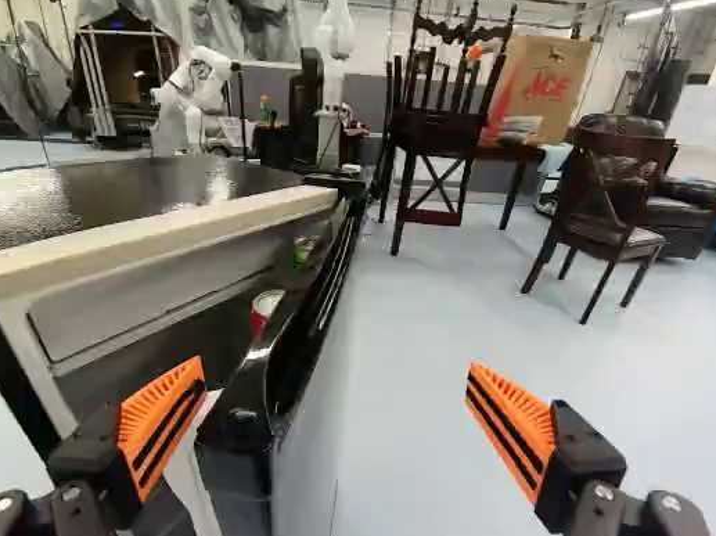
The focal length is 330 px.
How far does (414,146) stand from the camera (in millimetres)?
2040

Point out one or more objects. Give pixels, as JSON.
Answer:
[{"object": "door", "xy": [309, 468]}]

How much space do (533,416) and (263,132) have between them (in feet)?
9.76

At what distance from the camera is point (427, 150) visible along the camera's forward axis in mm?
2049

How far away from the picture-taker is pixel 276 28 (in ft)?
12.08

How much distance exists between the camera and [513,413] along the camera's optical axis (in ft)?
0.45

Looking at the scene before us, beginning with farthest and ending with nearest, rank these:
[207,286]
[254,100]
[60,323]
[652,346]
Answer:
[254,100]
[652,346]
[207,286]
[60,323]

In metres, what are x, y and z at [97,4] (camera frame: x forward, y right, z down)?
(3.803, -3.011, -3.044)

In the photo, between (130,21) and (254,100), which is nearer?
(254,100)

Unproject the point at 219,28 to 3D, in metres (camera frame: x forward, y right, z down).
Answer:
(3.229, -1.319, -2.271)

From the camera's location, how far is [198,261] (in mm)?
437

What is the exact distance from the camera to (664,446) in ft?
3.68

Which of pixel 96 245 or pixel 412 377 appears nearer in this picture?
pixel 96 245

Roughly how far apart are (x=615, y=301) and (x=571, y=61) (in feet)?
5.10

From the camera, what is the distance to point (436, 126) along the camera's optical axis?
6.513 ft

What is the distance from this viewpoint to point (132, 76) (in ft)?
15.22

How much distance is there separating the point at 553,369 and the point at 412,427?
0.76 metres

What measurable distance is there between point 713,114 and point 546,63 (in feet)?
16.63
